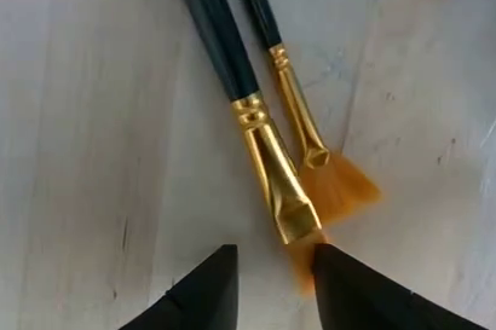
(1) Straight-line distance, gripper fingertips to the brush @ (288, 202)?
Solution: 0.8 inches.
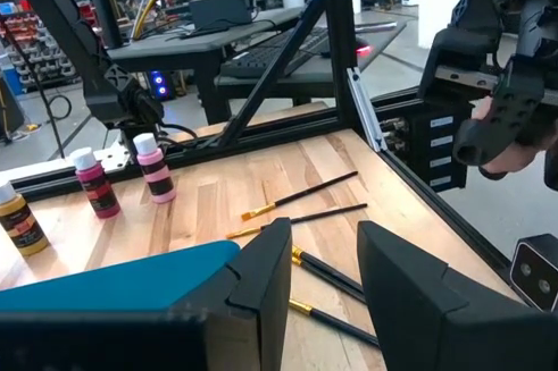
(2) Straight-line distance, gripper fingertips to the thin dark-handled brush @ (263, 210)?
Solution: 14.5 inches.
